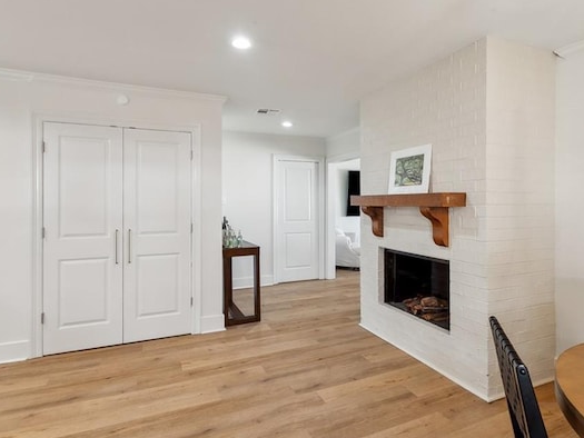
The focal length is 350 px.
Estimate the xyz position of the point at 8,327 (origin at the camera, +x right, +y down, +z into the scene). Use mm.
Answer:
(-2339, 895, 3056)

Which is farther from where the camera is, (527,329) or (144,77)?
(144,77)

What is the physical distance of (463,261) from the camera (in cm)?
243

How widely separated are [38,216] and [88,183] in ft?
1.52

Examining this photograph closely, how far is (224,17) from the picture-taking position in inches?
81.5

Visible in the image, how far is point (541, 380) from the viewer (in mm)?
2462

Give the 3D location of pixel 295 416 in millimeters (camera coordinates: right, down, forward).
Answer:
(25, 1204, 2168)

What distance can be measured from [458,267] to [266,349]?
1.78m

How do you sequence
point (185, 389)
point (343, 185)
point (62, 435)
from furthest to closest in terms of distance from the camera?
point (343, 185), point (185, 389), point (62, 435)

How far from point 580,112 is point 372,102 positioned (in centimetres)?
169

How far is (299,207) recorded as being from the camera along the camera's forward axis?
232 inches

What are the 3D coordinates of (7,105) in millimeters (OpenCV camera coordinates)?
(-2335, -941, 3002)

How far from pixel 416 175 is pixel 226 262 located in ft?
7.29

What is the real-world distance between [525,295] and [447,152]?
1.15m

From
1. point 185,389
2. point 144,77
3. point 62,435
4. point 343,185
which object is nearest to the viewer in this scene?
point 62,435

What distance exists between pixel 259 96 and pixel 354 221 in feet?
16.4

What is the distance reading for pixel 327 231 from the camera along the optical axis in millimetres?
6004

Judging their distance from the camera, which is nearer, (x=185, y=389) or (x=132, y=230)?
(x=185, y=389)

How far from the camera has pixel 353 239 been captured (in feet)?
25.4

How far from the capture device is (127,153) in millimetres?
3358

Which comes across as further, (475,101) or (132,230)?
(132,230)

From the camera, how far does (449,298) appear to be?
2600 mm

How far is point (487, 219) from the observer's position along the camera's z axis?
226cm
